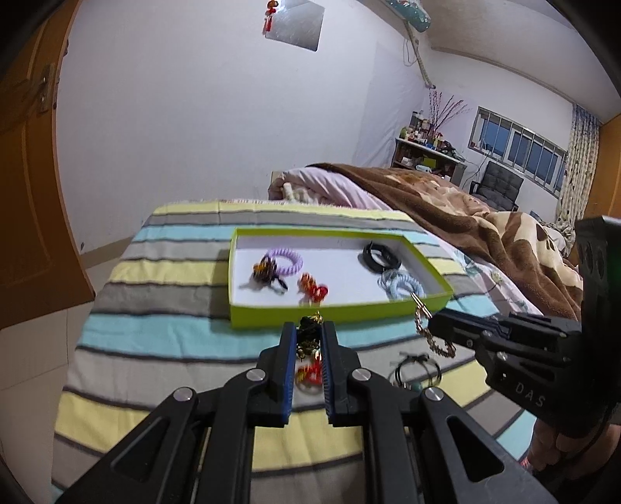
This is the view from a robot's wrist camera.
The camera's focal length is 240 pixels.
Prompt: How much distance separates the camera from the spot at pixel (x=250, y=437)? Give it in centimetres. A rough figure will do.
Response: 6 centimetres from the camera.

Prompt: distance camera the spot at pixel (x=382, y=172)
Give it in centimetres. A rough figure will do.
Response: Close to 93 centimetres.

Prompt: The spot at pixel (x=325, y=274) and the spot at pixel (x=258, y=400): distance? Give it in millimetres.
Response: Best guess: 250 millimetres.

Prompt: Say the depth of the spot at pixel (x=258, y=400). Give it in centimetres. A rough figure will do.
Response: Depth: 7 centimetres.

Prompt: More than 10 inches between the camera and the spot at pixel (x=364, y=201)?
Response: yes

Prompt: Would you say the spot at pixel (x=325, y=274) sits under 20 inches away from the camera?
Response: yes

